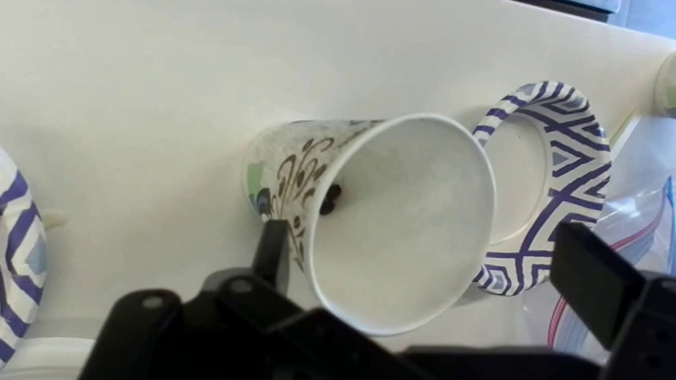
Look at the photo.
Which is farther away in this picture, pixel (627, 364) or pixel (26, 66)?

Pixel (26, 66)

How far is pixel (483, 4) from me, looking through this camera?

12.8 in

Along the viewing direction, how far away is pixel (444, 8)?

12.2 in

